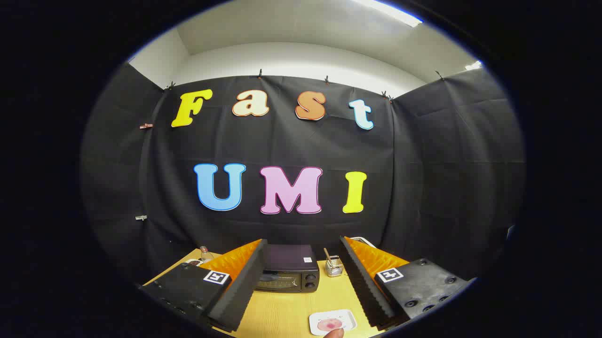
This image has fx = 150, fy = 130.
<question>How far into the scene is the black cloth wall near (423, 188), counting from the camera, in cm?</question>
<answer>74.5 cm</answer>
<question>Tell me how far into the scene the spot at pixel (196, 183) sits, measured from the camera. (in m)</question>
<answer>0.671 m</answer>
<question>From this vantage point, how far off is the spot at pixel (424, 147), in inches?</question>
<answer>29.3 in</answer>
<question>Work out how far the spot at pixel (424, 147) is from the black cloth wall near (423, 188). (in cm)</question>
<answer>30.1 cm</answer>
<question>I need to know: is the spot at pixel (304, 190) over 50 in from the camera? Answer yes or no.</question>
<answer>no</answer>
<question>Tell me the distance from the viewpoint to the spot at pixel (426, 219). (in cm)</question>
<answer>68.3 cm</answer>
